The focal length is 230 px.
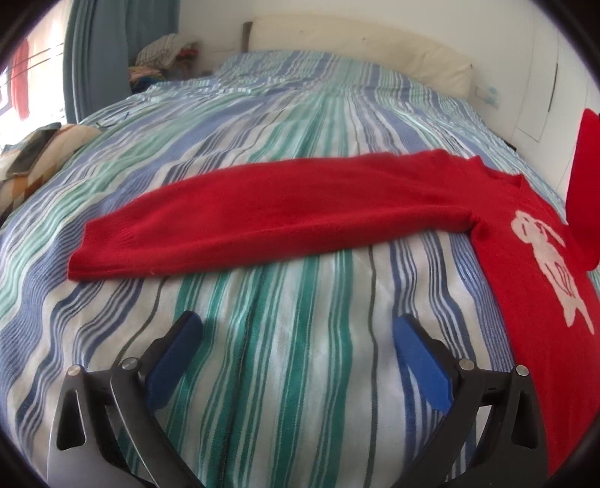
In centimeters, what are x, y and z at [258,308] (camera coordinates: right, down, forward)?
(-1.8, 2.9, 10.9)

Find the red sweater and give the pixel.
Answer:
[533, 285]

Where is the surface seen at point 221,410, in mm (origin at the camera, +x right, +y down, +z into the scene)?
(-31, 65, 74)

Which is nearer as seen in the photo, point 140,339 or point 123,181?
point 140,339

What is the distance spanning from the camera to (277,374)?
0.087 meters

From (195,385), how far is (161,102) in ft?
2.334

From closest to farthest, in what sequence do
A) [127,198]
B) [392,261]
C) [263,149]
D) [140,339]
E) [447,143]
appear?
[140,339]
[392,261]
[127,198]
[263,149]
[447,143]

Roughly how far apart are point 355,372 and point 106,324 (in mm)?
123

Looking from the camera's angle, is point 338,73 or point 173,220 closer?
point 173,220

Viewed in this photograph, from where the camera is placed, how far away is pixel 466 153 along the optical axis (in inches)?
13.32

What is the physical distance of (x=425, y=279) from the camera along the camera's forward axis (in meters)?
0.124

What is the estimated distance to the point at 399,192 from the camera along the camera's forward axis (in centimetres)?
18.9

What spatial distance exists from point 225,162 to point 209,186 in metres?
0.050

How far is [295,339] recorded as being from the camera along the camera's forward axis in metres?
0.097

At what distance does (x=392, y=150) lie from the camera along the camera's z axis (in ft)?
0.871

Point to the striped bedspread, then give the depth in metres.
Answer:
(285,112), 0.341 metres

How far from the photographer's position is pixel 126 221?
138 millimetres

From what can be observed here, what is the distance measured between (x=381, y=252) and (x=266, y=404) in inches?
4.15

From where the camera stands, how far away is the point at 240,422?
7.1 cm
